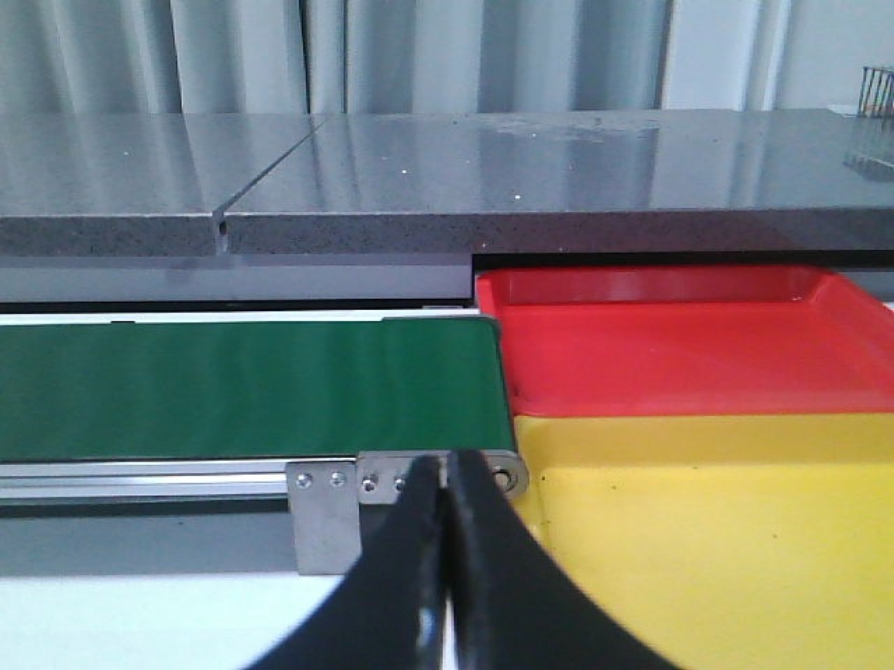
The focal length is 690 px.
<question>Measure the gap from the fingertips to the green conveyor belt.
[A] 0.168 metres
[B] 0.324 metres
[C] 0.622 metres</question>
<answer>B</answer>
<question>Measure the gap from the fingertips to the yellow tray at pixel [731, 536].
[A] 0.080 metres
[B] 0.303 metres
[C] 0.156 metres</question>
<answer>B</answer>
